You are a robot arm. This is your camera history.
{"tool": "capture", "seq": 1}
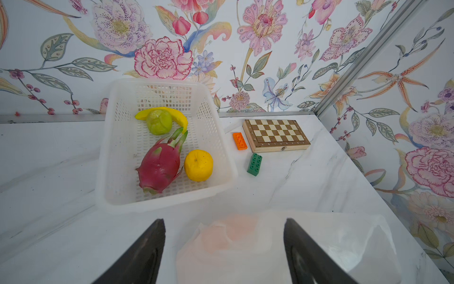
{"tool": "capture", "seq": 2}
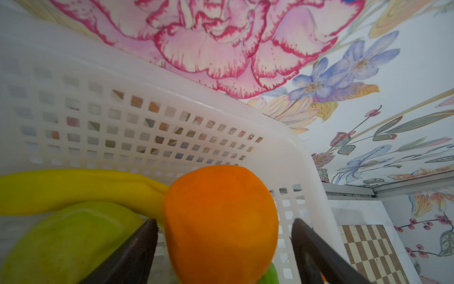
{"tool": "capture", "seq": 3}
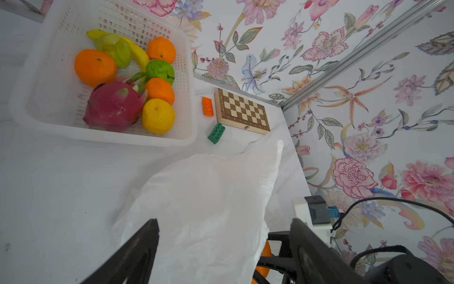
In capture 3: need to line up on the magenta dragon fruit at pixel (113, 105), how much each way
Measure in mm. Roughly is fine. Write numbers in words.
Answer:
two hundred two millimetres to the left, seven millimetres up
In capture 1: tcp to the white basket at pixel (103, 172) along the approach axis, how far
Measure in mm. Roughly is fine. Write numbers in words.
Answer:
one hundred sixty-nine millimetres
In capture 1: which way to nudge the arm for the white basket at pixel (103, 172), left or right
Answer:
left
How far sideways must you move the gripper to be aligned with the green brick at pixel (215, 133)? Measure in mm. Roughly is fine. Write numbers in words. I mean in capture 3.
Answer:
twenty-two millimetres to the left
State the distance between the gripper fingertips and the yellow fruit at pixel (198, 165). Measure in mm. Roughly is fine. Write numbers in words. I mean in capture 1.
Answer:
two hundred eighty-seven millimetres
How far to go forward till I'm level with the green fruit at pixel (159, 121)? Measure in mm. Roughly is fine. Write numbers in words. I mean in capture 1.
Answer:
three hundred fifty-two millimetres
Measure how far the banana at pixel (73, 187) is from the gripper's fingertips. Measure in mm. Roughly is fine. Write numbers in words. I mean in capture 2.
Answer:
ninety-nine millimetres
